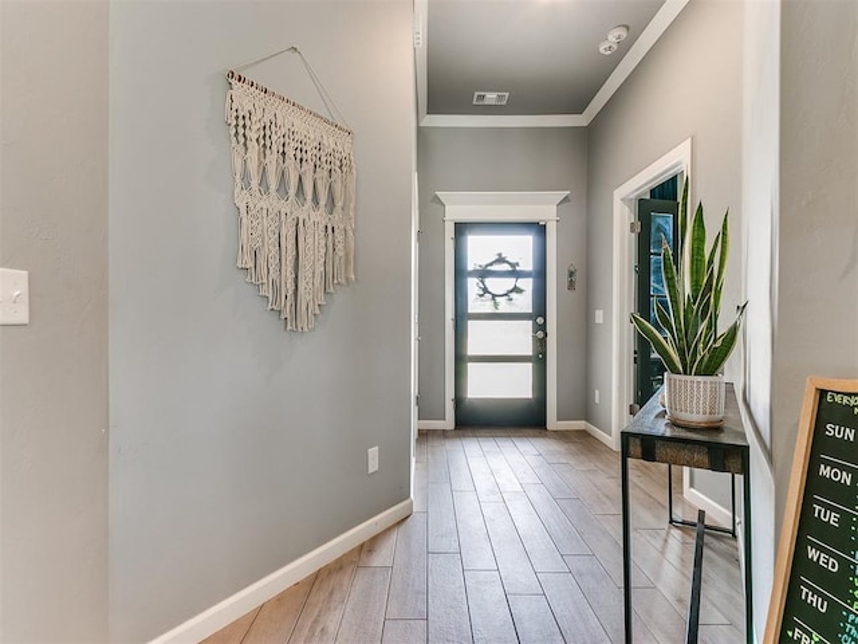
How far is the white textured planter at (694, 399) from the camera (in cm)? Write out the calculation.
Edge pixels: (664, 399), (725, 399)
Physical size ≈ 17.6 cm
Size in the image = 725 − 664 = 61 px
Focal length ≈ 440 px
Distance = focal length × physical size / size in the image = 440 × 17.6 / 61 = 127.0 cm
